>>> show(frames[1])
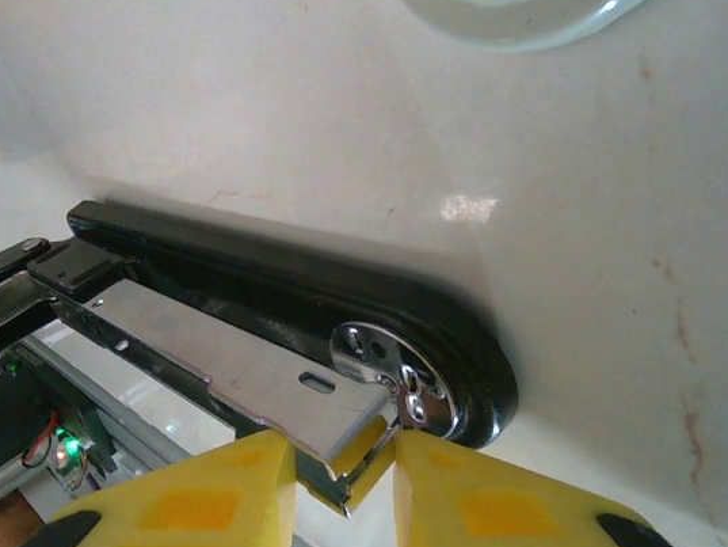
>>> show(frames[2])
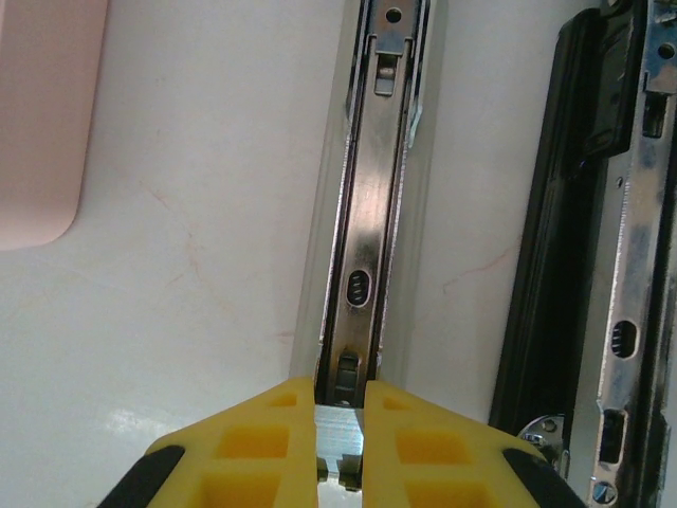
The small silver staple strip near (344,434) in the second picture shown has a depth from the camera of 0.097 m.
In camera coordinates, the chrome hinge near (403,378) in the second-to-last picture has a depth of 0.095 m.
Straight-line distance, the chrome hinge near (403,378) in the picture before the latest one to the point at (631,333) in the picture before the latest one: 0.037 m.
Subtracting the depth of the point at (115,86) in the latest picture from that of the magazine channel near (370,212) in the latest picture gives -0.037 m.
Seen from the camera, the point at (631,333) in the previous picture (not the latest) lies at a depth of 0.076 m.
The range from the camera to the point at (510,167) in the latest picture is 0.129 m.
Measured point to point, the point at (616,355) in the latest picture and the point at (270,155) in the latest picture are 0.112 m apart.
